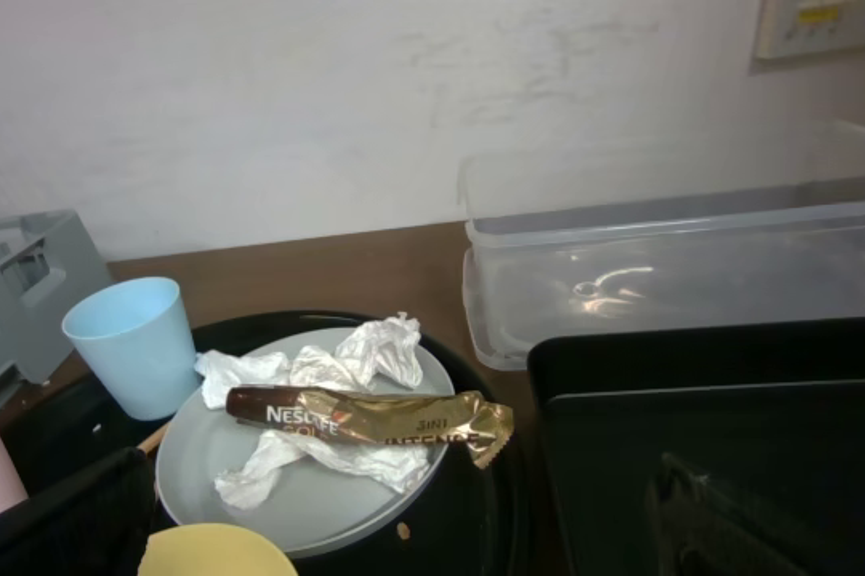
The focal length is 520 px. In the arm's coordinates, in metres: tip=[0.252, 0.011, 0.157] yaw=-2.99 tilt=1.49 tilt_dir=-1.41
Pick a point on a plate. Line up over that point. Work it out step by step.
Plate: pixel (354, 490)
Where the gripper would land: below the image
Gap right in the image: about -0.049 m
Gap up in the image: about 0.136 m
Image right, in the arm's axes = (cos(yaw), sin(yaw)) = (cos(-2.99), sin(-2.99)) = (-0.989, -0.151)
Image up, in the arm's axes = (-sin(yaw), cos(yaw)) = (0.151, -0.989)
Move = gap right * image right + gap up * image up = -0.049 * (-0.989, -0.151) + 0.136 * (0.151, -0.989) = (0.069, -0.127) m
Target = tip + move = (0.252, 0.011) + (0.069, -0.127) = (0.321, -0.116) m
Length of the move = sqrt(0.069^2 + (-0.127)^2) = 0.145 m
Lined up before the move (within 0.02 m)? 0.145 >= 0.02, so no
